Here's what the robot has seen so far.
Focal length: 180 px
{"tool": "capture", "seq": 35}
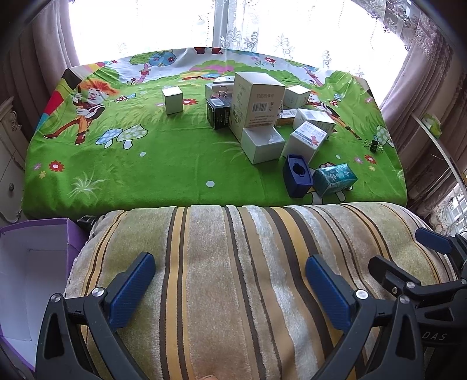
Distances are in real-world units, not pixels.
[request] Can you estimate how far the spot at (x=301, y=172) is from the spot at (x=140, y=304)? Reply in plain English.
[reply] Approximately 213 mm.
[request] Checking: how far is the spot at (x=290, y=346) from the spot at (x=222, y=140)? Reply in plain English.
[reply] Approximately 255 mm.
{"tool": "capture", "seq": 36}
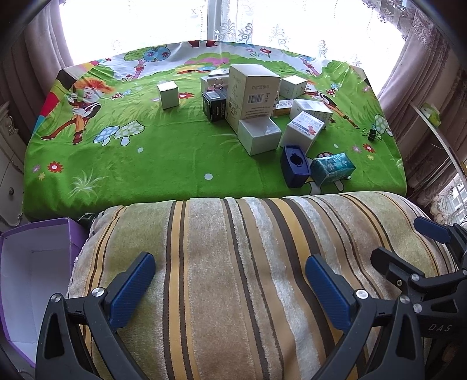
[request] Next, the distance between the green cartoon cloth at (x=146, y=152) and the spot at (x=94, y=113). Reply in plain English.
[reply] Estimated: 252 mm.
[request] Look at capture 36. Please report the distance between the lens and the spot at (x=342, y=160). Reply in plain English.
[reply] Maybe 209 mm.
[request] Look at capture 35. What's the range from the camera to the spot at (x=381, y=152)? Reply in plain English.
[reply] Close to 300 mm.
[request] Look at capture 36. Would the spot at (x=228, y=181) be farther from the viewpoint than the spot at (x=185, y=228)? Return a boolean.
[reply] true
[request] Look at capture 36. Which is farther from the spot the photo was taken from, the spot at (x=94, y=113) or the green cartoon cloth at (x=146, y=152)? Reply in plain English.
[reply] The spot at (x=94, y=113) is the more distant one.
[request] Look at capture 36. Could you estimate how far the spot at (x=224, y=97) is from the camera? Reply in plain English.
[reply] The depth is 243 mm.
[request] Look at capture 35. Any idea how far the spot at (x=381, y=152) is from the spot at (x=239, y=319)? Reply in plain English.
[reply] It comes to 450 mm.
